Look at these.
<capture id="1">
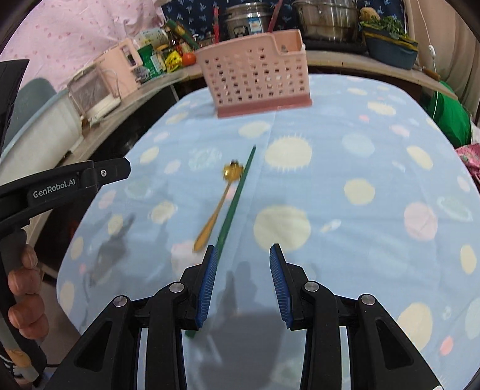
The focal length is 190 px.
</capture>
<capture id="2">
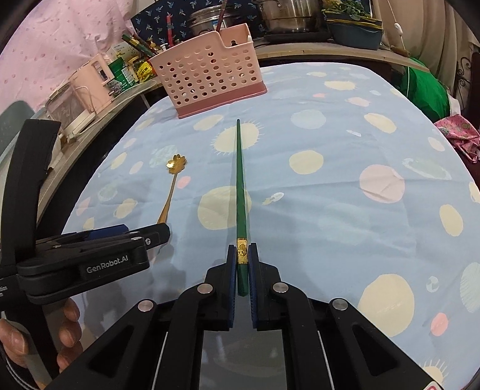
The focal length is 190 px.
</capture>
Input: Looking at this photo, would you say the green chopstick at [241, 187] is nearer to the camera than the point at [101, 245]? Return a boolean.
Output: False
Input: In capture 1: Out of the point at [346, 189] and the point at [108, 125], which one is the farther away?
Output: The point at [108, 125].
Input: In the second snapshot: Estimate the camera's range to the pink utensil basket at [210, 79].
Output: 0.299m.
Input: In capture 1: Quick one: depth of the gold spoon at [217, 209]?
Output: 0.210m.
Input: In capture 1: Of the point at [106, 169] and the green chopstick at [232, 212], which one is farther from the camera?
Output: The green chopstick at [232, 212].
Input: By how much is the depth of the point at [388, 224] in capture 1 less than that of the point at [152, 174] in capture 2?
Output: 0.115m.
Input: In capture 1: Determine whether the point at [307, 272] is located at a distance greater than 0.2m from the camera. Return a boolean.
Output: False
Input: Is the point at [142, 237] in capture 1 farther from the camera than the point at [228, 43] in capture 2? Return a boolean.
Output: False
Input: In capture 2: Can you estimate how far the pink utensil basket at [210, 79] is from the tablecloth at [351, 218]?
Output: 0.314m.
